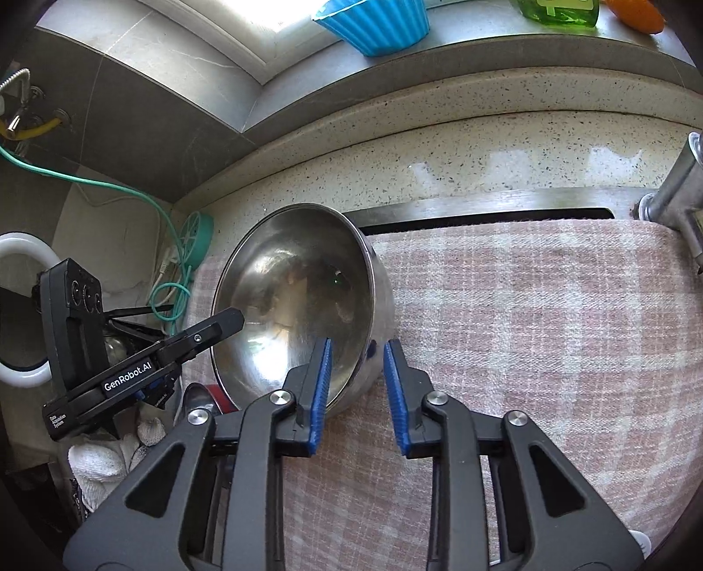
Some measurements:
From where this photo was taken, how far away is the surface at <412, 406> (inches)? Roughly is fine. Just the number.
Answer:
3
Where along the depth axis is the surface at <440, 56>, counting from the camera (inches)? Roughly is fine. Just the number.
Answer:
7
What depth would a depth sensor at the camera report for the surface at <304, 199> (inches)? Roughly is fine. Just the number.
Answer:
13
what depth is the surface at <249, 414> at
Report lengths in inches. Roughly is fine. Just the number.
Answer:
3
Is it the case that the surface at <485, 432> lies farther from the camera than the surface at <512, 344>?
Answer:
no
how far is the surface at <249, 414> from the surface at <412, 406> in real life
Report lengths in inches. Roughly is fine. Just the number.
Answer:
2
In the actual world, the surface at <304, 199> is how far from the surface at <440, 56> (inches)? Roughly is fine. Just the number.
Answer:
9
